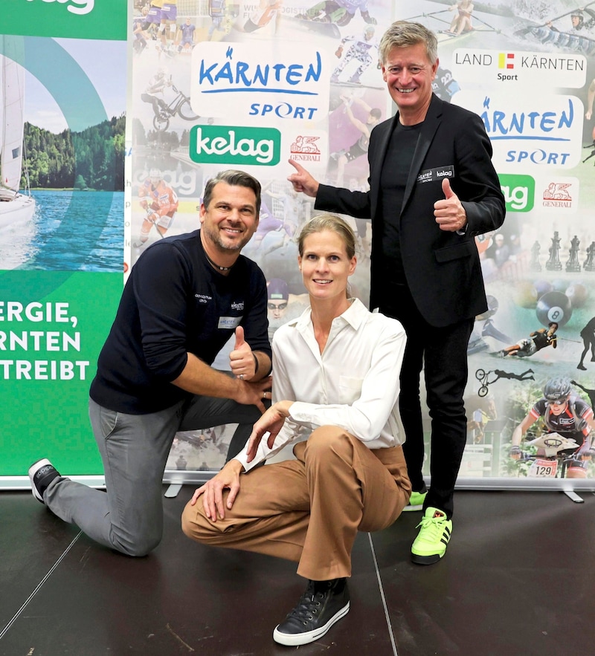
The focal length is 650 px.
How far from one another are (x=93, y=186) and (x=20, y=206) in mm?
325

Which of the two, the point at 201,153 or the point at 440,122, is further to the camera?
the point at 201,153

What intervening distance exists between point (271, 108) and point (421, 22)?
2.39 feet

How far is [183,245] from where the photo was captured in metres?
2.16

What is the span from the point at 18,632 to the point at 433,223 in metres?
1.79

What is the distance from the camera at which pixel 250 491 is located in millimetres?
1900

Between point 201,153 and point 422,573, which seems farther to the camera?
point 201,153

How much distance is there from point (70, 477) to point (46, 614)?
1.07m

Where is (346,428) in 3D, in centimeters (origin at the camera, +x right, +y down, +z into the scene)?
(14, 28, 181)

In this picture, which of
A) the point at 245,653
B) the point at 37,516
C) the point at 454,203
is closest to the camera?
the point at 245,653

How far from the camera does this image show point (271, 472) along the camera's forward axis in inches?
77.1

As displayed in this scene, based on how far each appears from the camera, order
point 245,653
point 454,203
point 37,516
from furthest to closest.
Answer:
point 37,516
point 454,203
point 245,653

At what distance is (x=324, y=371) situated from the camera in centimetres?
198

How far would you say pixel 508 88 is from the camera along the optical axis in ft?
9.14

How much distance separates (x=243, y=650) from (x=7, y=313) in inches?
71.0

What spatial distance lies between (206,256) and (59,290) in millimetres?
959

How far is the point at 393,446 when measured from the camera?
2051 millimetres

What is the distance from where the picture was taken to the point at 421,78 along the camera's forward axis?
221 centimetres

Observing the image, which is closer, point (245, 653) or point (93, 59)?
point (245, 653)

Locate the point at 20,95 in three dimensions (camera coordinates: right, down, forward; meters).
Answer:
(-1.16, -0.98, 2.73)

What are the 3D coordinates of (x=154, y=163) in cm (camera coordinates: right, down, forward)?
(-61, -70, 279)

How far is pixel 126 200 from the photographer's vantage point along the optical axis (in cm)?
279

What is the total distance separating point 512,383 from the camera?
2.95 meters
